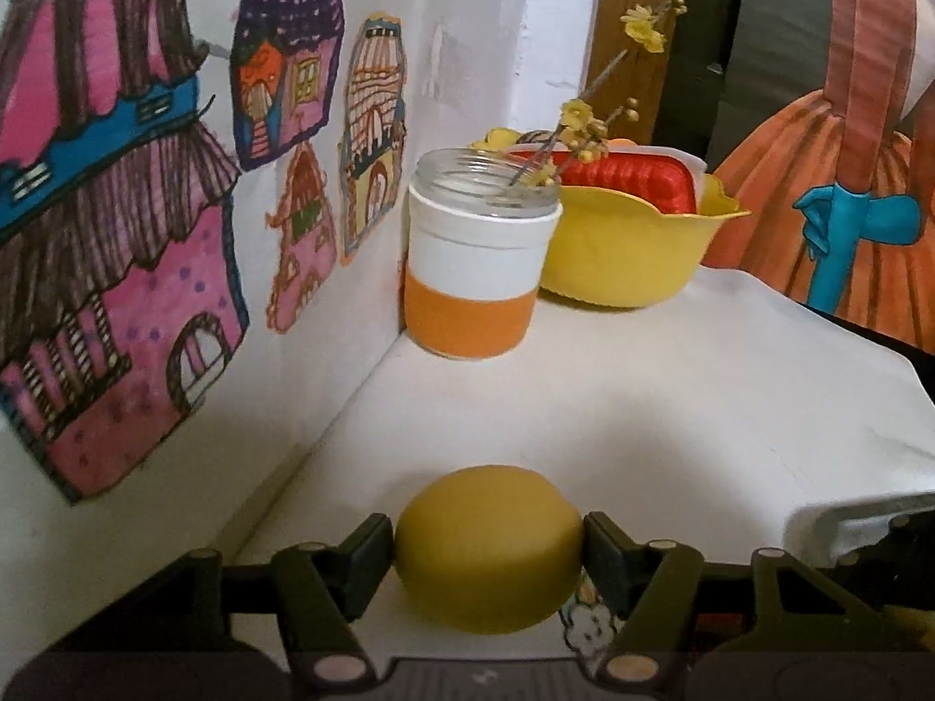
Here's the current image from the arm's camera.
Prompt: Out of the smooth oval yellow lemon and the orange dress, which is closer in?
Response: the smooth oval yellow lemon

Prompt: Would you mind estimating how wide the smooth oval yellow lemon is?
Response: 2.2 in

